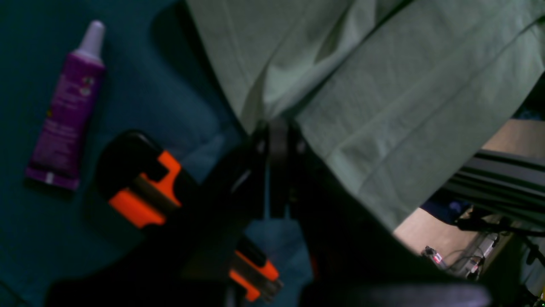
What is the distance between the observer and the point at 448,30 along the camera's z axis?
0.187 meters

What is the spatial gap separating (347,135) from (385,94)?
4.5 centimetres

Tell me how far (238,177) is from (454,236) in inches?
76.90

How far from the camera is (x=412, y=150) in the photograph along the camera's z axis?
20.3 centimetres

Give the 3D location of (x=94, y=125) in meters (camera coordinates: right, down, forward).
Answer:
(-0.099, -0.016, 0.125)

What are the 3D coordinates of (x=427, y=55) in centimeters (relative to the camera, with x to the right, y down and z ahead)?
(12.2, -8.1, 18.5)

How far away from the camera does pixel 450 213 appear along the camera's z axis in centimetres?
37.3

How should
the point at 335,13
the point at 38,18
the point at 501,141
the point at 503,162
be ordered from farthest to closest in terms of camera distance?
the point at 501,141 > the point at 503,162 > the point at 335,13 > the point at 38,18

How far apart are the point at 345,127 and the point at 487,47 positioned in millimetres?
160

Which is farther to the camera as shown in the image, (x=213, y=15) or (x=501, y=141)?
(x=501, y=141)

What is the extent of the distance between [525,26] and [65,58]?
36.9 cm

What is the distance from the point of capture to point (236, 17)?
13.6 cm

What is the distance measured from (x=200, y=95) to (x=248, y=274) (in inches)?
4.96

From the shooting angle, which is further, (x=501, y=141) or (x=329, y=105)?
(x=501, y=141)

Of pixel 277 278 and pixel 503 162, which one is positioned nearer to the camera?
pixel 277 278

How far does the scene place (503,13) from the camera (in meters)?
0.203

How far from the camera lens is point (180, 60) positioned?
0.132 metres

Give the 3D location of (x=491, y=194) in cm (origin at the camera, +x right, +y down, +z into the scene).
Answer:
(27.9, 5.0, 29.8)

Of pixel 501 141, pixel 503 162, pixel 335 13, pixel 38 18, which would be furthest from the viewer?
pixel 501 141

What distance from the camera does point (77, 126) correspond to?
11.2 cm

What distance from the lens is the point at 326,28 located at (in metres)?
0.154

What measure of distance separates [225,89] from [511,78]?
0.924ft

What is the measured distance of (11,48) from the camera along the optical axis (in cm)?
10.7
